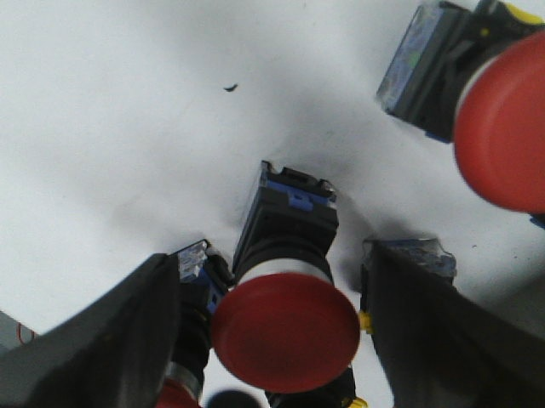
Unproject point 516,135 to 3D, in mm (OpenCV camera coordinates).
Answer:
(48, -10, 82)

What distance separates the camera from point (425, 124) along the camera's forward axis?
0.121m

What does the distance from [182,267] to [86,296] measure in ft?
0.198

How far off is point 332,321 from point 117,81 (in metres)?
0.113

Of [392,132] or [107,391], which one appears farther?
[392,132]

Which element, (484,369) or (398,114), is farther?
(398,114)

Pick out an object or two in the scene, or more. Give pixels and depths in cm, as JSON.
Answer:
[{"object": "white worktop", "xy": [129, 144], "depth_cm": 16.4}]

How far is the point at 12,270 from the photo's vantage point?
0.191 m

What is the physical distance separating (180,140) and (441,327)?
115 millimetres

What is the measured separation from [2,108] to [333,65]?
125 mm

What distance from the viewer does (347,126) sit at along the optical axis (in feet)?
0.527

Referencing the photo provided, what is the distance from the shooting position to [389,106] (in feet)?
0.452

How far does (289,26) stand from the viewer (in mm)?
145

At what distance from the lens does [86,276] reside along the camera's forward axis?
7.56 inches

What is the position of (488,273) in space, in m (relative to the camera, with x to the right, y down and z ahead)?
(0.097, 0.040, 0.189)

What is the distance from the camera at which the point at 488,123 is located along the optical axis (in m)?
0.082

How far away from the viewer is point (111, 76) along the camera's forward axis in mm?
153

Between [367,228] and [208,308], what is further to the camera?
[367,228]
